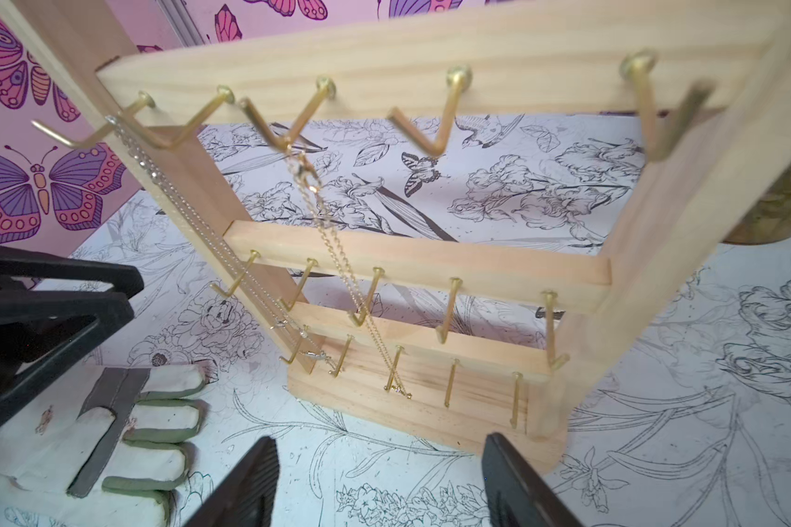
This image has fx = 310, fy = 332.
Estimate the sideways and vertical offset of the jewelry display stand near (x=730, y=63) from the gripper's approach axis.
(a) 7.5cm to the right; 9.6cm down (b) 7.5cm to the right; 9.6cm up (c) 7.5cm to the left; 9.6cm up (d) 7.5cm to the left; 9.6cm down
b
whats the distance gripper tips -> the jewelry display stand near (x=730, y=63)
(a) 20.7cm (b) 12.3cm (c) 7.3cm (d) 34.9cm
b
